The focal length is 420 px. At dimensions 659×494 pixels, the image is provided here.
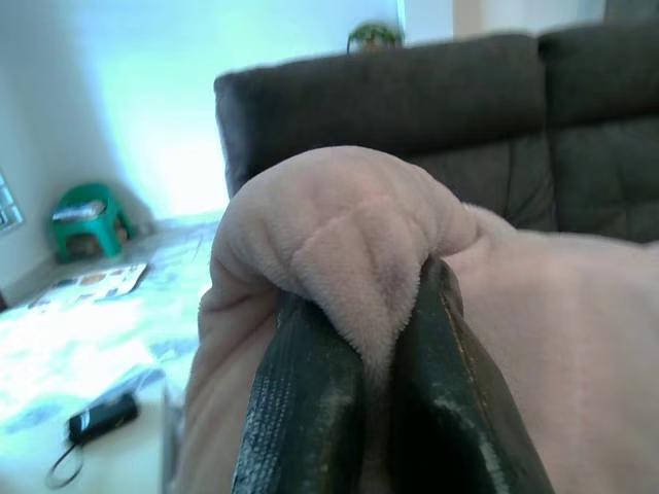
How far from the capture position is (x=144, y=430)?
0.831 meters

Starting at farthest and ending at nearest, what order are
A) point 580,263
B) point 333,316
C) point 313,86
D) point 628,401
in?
point 313,86 → point 580,263 → point 628,401 → point 333,316

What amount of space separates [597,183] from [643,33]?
31.7cm

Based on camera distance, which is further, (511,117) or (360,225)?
(511,117)

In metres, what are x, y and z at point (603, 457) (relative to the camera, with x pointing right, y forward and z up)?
(0.052, 0.081, -0.041)

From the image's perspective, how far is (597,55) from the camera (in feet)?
2.907

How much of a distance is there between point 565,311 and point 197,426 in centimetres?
9.6

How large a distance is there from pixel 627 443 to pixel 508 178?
35.86 inches

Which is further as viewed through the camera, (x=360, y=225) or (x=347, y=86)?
(x=347, y=86)

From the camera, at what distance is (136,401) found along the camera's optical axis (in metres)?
0.887

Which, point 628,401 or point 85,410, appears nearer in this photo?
point 628,401

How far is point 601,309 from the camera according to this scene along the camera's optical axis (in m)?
0.096

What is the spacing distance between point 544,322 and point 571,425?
0.021m

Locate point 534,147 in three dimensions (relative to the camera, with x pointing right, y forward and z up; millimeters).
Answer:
(448, 934, 222)

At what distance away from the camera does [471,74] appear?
0.858 metres

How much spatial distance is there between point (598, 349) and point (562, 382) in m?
0.012

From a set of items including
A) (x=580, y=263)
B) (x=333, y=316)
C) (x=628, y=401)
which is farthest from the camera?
(x=580, y=263)

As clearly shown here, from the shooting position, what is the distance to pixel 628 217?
3.087 ft

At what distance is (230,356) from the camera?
0.116 meters

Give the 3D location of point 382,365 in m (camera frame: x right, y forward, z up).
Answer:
(0.007, 0.062, -0.017)

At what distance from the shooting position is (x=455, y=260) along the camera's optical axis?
0.355ft

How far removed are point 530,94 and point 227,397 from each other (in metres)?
0.968

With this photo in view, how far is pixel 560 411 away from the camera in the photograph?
0.274ft
